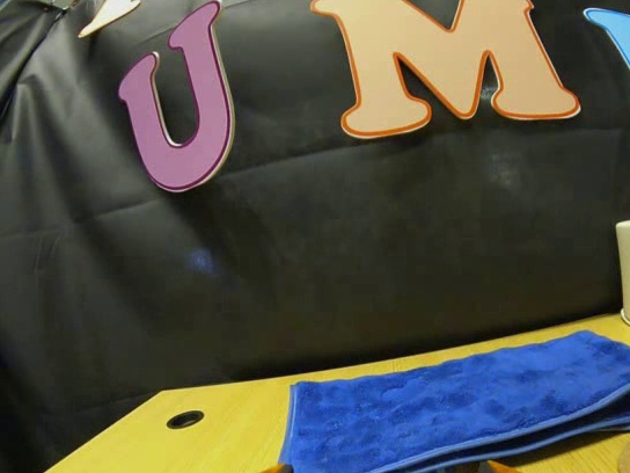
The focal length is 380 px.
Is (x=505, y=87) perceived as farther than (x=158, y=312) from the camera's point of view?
No

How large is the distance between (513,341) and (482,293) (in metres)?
0.09

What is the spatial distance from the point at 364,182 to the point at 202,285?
0.959 ft

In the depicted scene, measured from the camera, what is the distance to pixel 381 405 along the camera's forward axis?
29.1cm

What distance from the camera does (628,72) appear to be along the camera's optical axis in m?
0.38

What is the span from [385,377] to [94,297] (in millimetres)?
518

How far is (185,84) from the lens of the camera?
512mm

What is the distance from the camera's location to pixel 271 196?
51.9 centimetres

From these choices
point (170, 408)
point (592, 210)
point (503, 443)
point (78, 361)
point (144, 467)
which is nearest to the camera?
point (503, 443)

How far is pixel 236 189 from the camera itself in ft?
1.75

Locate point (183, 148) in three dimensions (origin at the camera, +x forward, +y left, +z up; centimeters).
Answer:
(52.7, 20.1, 15.6)

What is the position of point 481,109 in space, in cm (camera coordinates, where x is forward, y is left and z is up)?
(44.3, -21.0, 20.7)

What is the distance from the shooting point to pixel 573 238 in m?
0.42

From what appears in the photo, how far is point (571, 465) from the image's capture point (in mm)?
147

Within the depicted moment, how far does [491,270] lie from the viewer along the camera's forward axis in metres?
0.46

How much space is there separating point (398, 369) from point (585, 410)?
1.001 ft

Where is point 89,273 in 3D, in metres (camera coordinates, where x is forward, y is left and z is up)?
(0.570, 0.403, -0.047)

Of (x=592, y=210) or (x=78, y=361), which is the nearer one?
(x=592, y=210)

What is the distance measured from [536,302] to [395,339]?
212 millimetres

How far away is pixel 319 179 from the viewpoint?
1.649 feet

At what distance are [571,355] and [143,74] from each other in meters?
0.75

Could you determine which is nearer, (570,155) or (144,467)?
(144,467)

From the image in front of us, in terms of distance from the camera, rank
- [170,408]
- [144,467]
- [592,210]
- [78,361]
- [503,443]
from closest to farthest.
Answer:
[503,443] < [144,467] < [592,210] < [170,408] < [78,361]
